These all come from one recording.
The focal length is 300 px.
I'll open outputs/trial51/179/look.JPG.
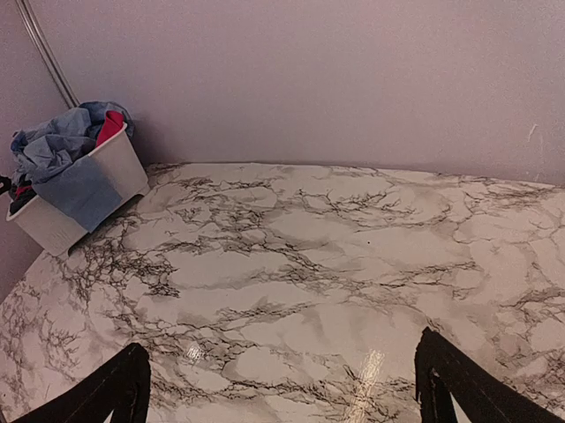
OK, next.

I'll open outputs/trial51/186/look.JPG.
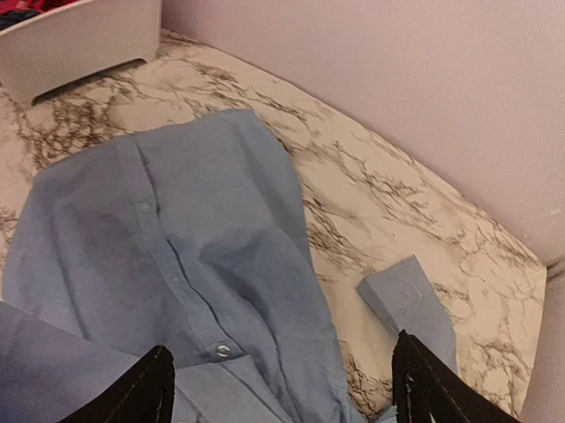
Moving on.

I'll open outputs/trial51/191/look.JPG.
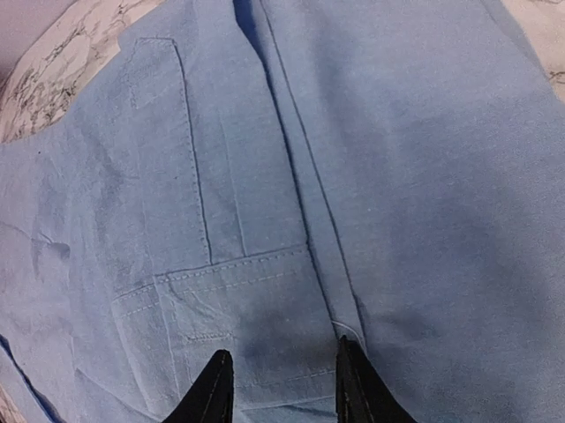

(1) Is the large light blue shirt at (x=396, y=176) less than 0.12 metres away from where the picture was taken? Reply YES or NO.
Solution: YES.
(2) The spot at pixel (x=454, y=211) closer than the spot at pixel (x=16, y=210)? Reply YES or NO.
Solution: YES.
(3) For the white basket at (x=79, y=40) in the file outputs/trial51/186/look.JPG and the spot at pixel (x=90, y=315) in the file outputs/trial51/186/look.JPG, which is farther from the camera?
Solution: white basket at (x=79, y=40) in the file outputs/trial51/186/look.JPG
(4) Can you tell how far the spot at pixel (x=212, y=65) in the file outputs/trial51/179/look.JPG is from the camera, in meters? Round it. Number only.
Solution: 0.51
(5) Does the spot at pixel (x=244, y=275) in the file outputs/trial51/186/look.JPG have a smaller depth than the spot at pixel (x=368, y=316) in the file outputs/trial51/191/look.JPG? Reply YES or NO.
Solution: NO.
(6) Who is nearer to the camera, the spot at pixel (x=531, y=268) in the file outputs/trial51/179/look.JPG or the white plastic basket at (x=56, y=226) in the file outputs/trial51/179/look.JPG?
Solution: spot at pixel (x=531, y=268) in the file outputs/trial51/179/look.JPG
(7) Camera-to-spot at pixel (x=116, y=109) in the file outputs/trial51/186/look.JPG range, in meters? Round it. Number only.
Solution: 0.43
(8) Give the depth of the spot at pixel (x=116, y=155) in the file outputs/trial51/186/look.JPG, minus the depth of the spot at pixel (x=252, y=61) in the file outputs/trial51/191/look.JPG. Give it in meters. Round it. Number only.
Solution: 0.26
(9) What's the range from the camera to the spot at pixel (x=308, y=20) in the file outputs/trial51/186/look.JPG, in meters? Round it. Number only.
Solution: 0.42
